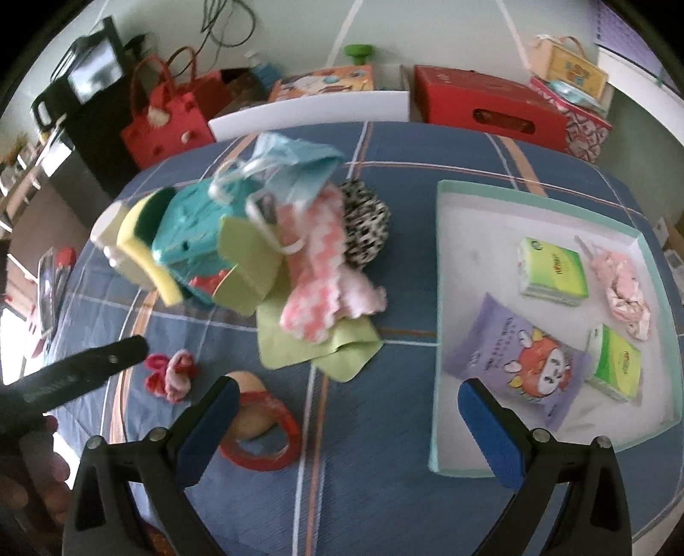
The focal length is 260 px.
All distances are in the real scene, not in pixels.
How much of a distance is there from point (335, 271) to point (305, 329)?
0.147ft

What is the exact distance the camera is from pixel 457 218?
221 mm

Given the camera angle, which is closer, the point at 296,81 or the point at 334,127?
the point at 334,127

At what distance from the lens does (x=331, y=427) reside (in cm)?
15.7

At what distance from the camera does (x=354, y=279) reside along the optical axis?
0.17 m

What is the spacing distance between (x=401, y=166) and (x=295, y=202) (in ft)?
0.61

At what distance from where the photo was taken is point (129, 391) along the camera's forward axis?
0.18 metres

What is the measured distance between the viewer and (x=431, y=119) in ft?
1.29

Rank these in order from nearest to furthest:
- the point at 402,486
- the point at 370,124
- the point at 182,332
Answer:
the point at 402,486, the point at 182,332, the point at 370,124

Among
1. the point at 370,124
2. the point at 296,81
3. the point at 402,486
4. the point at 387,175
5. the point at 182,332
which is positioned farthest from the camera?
the point at 296,81

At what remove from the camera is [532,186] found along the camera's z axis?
242 millimetres

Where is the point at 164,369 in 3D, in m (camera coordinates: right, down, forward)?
(-0.144, 0.053, 0.167)

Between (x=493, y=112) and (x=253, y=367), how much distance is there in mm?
578

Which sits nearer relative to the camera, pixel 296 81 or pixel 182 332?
pixel 182 332

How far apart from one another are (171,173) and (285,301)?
1.314 feet

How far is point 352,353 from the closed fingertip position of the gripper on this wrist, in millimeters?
47

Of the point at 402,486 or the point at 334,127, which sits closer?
the point at 402,486

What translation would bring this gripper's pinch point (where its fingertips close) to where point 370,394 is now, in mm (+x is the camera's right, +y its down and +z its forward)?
(14, 24, 35)

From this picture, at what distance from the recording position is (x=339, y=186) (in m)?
0.21

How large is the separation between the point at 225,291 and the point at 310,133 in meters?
0.32

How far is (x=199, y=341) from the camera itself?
198 mm

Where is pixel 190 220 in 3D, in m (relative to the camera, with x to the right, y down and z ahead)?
(-0.104, -0.055, 0.148)

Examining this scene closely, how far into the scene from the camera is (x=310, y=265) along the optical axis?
0.17 metres

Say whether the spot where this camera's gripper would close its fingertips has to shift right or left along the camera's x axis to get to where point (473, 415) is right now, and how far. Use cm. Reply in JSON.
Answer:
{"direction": "right", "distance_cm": 4.8}

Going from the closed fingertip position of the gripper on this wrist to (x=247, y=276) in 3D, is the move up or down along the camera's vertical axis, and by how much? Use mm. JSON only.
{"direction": "up", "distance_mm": 52}

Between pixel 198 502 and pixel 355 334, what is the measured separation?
7.14 inches

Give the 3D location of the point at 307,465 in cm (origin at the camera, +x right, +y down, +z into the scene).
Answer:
(-2.5, 10.6, 14.5)
